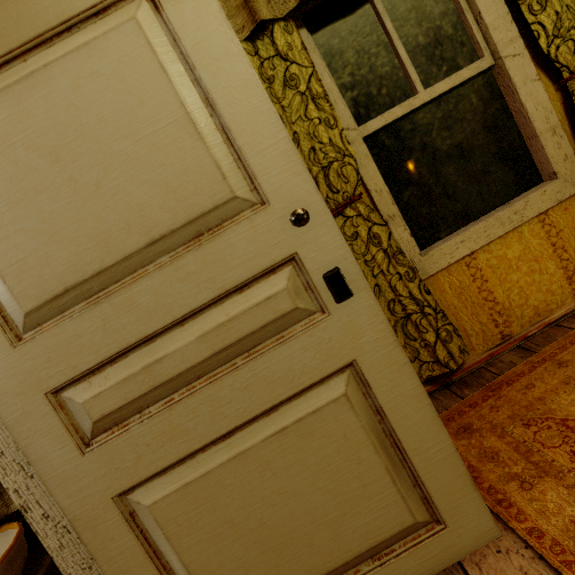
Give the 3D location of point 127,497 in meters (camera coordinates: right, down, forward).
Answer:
(-0.49, 0.63, 1.10)

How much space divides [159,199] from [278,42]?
117 centimetres

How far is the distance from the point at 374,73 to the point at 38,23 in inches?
63.7

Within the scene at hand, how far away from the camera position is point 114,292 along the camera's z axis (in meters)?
1.01

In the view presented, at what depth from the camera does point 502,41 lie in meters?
1.93

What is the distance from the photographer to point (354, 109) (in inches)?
77.7

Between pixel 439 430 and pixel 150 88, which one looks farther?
pixel 439 430

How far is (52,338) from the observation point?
995 millimetres

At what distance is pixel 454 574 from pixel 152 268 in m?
1.34

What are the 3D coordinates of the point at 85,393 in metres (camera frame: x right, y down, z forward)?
(-0.59, 0.31, 1.03)

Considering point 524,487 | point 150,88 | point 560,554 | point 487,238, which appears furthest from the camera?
point 487,238

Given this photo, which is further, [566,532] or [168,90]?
[566,532]

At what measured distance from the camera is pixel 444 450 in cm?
119

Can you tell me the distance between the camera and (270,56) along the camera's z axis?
1690 mm

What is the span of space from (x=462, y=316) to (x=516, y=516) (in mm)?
1010

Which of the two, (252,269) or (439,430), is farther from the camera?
(439,430)

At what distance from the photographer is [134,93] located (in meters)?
0.95

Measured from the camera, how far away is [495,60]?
1992 mm

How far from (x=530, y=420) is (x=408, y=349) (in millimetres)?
564

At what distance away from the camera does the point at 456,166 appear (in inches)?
82.0

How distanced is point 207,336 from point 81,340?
36 centimetres

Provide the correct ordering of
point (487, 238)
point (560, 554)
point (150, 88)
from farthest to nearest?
point (487, 238)
point (560, 554)
point (150, 88)

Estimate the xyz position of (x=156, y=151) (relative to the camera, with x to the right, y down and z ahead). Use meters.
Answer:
(-0.37, -0.38, 0.97)
